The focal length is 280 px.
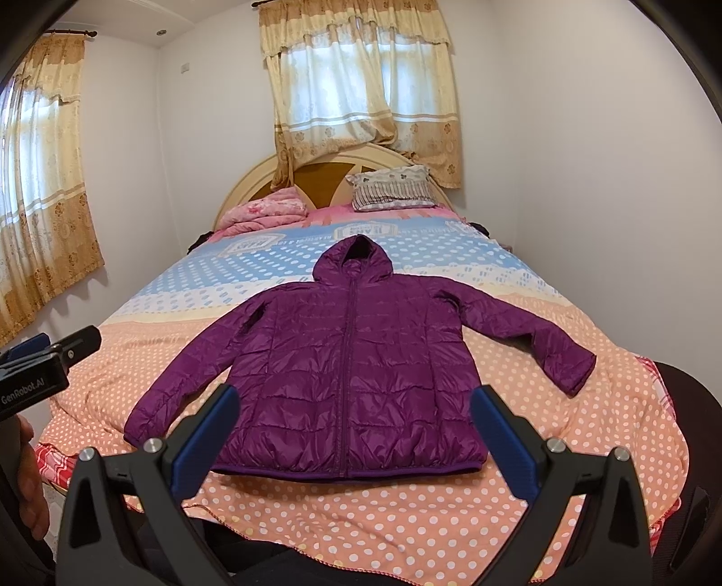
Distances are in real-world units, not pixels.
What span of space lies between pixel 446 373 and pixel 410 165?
1.863 meters

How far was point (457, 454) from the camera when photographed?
28.8cm

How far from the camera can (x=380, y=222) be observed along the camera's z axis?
145.1 cm

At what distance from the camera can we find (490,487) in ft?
0.874

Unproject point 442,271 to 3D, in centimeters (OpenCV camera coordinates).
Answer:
(27.2, -11.0, 80.2)

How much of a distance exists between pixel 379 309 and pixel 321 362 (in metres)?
0.207

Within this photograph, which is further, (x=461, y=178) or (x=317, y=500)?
(x=461, y=178)

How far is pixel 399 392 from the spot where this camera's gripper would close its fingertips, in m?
0.276

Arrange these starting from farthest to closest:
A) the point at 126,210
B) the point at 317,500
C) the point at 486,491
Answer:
the point at 126,210 → the point at 317,500 → the point at 486,491

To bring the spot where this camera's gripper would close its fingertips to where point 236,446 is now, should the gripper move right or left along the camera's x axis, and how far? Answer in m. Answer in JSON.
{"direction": "left", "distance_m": 0.160}

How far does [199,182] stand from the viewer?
196.4 cm

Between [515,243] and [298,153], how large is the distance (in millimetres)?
1922

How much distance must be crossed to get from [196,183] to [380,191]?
1.593m

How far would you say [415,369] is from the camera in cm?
41.9

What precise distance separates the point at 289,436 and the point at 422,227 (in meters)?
1.162

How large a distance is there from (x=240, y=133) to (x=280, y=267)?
5.332 feet

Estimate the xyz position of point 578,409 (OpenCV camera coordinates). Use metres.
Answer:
(0.350, 0.158, 0.301)

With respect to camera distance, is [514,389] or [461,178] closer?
[514,389]

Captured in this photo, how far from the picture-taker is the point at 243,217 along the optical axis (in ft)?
5.284

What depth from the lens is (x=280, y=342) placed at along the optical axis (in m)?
0.509

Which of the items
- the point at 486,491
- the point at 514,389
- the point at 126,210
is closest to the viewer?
the point at 486,491

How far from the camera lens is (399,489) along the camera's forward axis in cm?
29.5

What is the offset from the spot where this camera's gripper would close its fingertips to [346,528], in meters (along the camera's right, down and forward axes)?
(-0.008, 0.209, 0.107)

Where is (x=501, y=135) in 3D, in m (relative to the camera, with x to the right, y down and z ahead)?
(1.186, -1.377, 1.652)

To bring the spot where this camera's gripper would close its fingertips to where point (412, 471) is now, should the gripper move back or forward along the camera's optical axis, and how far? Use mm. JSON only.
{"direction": "forward", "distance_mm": 165}

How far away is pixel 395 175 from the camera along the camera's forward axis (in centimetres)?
178.2
